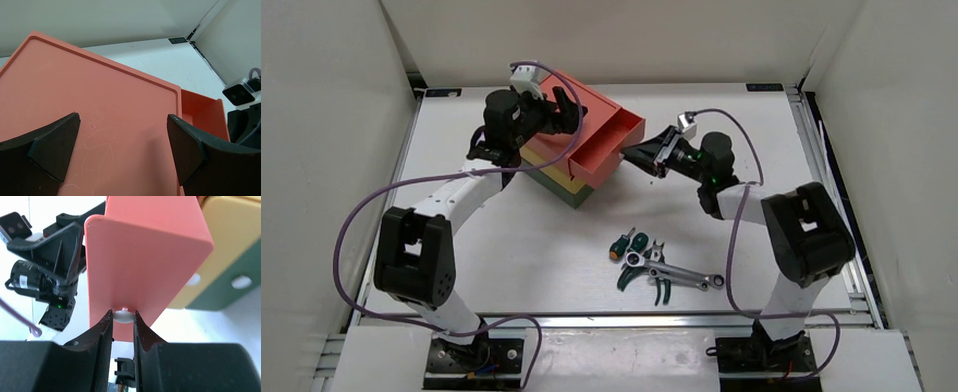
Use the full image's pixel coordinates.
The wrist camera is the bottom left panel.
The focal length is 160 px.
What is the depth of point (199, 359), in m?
0.032
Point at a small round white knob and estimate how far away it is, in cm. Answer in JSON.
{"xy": [123, 315], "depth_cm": 13.8}
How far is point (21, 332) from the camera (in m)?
0.775
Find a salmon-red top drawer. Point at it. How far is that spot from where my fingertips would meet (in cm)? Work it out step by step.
Where the fingertips would meet: at (123, 314), depth ~ 14.9 cm
Salmon-red top drawer: at (146, 265), depth ~ 9.9 cm
Ahead = object depth - fingertip depth = 9.9 - 14.9 = -5.0 cm
Right of the fingertips ~ 1.6 cm
Down from the fingertips ~ -3.6 cm
Straight-line distance = sqrt(ahead**2 + right**2 + down**2) = sqrt((-5.0)**2 + 1.6**2 + (-3.6)**2) = 6.4 cm
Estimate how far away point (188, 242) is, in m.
0.085
